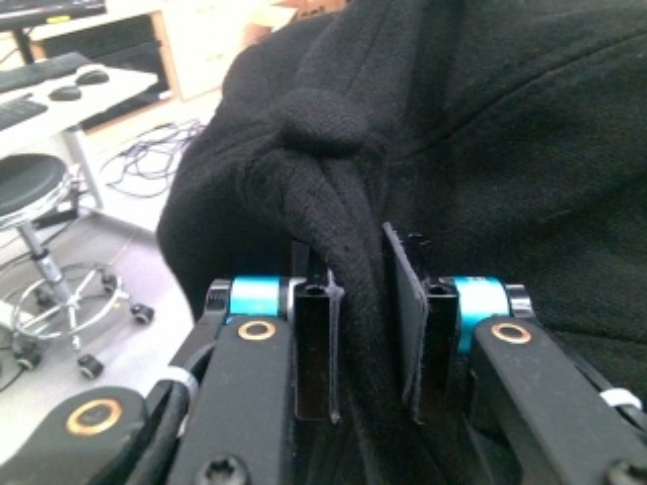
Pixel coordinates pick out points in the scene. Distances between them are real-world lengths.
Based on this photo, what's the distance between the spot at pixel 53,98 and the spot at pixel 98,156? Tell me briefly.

1.20 meters

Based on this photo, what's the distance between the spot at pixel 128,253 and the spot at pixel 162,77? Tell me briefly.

1.32 meters

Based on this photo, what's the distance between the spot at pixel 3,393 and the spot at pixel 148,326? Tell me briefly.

0.43 meters

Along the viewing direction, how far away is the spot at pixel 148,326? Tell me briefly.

It's roughly 1.43 meters from the lens.

